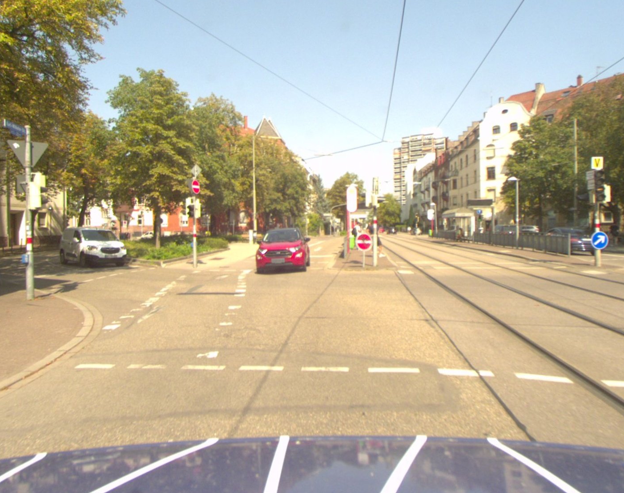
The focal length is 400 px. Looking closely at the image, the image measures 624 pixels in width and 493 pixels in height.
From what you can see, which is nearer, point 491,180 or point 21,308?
point 21,308

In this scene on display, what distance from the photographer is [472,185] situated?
232 feet

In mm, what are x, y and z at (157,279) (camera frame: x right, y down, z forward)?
(-5518, 1141, 13908)

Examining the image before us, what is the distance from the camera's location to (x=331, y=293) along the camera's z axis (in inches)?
403

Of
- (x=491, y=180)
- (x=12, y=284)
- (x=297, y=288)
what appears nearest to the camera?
(x=297, y=288)

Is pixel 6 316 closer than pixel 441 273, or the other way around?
pixel 6 316

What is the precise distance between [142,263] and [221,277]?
653 cm

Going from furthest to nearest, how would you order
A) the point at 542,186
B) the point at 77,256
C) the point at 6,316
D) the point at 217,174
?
the point at 542,186, the point at 217,174, the point at 77,256, the point at 6,316

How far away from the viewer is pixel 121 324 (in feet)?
25.0

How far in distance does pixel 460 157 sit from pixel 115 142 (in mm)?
66842

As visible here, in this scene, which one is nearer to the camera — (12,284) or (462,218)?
(12,284)

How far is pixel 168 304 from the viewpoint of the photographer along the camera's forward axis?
9278mm

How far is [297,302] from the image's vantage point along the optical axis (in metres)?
9.25

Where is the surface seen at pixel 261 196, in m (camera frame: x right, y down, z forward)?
(-5.77, -5.48, 43.83)

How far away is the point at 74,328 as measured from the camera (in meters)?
7.33

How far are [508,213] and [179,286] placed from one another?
193ft

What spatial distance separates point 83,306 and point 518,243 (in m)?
22.4

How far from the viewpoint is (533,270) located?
593 inches

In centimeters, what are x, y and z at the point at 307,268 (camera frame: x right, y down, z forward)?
(-29, 89, 1686)

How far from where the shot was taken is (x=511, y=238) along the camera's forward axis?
25.1 m

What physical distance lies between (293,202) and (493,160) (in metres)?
33.8

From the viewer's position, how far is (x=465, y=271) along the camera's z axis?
14.9 m

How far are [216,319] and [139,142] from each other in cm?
1860
